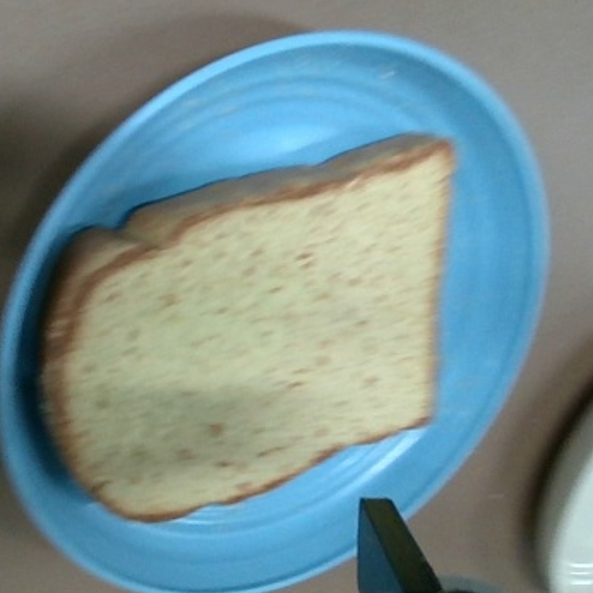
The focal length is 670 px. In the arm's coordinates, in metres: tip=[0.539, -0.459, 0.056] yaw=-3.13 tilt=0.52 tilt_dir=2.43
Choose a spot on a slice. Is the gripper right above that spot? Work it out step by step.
Slice: pixel (251, 338)
Going straight down, the gripper lands at: (116, 418)
Error right in the image ≈ 0.042 m
Error up in the image ≈ 0.021 m
Image right, in the arm's axes = (cos(yaw), sin(yaw)) = (cos(-3.13), sin(-3.13)) = (-1.000, -0.012)
Image up, in the arm's axes = (-sin(yaw), cos(yaw)) = (0.012, -1.000)
Move = error right · image right + error up · image up = 0.042 · (-1.000, -0.012) + 0.021 · (0.012, -1.000) = (-0.042, -0.022) m
Target = tip + move = (0.539, -0.459) + (-0.042, -0.022) = (0.497, -0.481) m
Distance to move = √((-0.042)² + (-0.022)²) = 0.047 m
Lined up (within 0.02 m)? 0.047 ≥ 0.02, so no
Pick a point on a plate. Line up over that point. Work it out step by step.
Plate: pixel (492, 185)
Going straight down, the gripper lands at: (116, 418)
Error right in the image ≈ 0.148 m
Error up in the image ≈ 0.049 m
Image right, in the arm's axes = (cos(yaw), sin(yaw)) = (cos(-3.13), sin(-3.13)) = (-1.000, -0.012)
Image up, in the arm's axes = (-sin(yaw), cos(yaw)) = (0.012, -1.000)
Move = error right · image right + error up · image up = 0.148 · (-1.000, -0.012) + 0.049 · (0.012, -1.000) = (-0.147, -0.051) m
Target = tip + move = (0.539, -0.459) + (-0.147, -0.051) = (0.392, -0.510) m
Distance to move = √((-0.147)² + (-0.051)²) = 0.156 m
Lined up before moving (within 0.02 m)? 0.156 ≥ 0.02, so no
